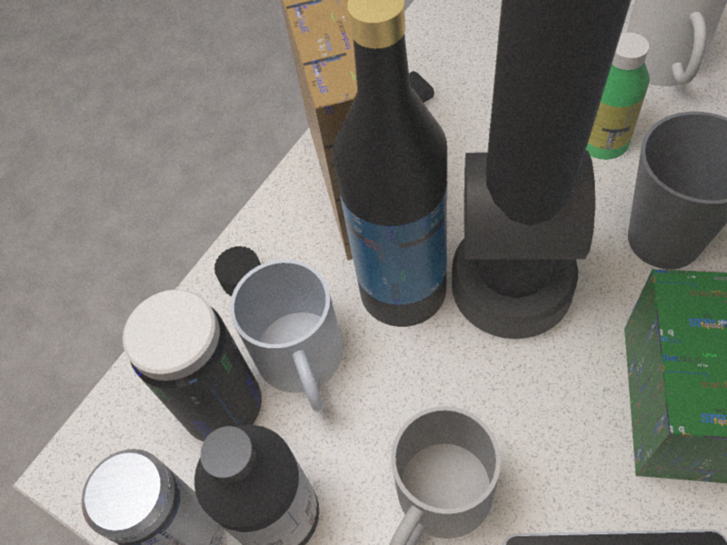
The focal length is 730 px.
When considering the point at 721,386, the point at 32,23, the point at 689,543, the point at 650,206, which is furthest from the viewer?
the point at 32,23

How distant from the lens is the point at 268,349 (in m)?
0.529

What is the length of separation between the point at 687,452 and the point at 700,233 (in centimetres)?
17.6

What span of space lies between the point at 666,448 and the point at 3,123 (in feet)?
5.816

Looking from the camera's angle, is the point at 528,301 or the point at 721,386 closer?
the point at 721,386

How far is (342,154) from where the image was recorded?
468 millimetres

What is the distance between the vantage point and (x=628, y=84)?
0.617 metres

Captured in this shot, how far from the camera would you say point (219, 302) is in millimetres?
651

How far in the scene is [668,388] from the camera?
1.555 feet

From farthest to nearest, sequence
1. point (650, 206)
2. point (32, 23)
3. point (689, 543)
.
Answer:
point (32, 23)
point (650, 206)
point (689, 543)

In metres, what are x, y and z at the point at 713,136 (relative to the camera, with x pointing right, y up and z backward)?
(0.276, 0.107, -0.577)

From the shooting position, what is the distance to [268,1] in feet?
6.374

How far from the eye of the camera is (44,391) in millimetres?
1408

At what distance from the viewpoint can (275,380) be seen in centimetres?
58.3

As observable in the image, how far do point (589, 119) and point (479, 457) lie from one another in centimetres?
26.7

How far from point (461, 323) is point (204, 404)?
0.227m

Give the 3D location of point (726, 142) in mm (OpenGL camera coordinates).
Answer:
(284, 102, -573)

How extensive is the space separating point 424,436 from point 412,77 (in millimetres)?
384

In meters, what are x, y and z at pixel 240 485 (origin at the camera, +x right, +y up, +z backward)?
(-0.072, -0.125, -0.430)

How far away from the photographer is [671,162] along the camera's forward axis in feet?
1.991

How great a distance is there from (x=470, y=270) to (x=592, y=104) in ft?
0.764

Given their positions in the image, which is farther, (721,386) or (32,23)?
(32,23)
